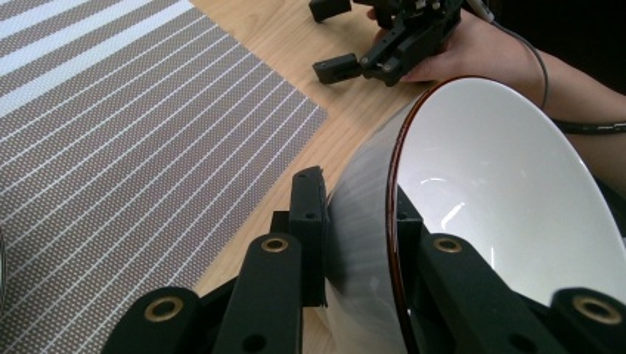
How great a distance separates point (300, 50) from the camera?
0.31 metres

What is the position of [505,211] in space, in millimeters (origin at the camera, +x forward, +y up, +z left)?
(167, -18, -101)

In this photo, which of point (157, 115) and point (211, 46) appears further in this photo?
point (211, 46)

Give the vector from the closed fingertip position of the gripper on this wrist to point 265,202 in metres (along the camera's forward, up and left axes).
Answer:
(0.121, -0.011, 0.045)

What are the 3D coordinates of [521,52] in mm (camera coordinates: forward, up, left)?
(283, 111, -186)

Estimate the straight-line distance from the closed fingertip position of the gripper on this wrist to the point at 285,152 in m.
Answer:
0.15

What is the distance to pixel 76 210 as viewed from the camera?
187 millimetres

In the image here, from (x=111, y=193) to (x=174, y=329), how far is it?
0.18 meters

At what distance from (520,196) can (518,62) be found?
182 millimetres

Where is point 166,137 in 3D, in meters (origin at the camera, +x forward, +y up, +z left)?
(0.224, 0.028, 0.103)

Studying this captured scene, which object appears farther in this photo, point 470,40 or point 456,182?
point 470,40

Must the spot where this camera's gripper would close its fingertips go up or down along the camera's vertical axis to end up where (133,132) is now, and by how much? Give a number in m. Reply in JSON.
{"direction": "up", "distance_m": 0.038}

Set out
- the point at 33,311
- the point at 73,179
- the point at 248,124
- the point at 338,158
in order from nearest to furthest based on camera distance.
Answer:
the point at 33,311 → the point at 73,179 → the point at 248,124 → the point at 338,158

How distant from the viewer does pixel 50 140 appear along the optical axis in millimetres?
195

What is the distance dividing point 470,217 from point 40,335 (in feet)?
0.75

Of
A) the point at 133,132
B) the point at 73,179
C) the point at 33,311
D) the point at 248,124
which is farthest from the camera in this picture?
the point at 248,124

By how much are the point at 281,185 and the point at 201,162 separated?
6.0 centimetres

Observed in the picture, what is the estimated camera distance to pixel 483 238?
0.560 feet

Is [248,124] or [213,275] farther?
[248,124]

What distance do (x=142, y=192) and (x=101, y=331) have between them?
8.1 centimetres

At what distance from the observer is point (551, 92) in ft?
0.97

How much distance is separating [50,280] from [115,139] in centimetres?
9.1

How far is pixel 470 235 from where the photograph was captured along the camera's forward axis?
0.17m

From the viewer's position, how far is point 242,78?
0.27 metres

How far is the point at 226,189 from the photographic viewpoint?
0.745 ft

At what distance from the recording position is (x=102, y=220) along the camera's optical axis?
0.624ft

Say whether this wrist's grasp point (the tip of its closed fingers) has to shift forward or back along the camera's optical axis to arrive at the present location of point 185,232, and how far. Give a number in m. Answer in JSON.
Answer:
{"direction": "forward", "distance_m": 0.092}
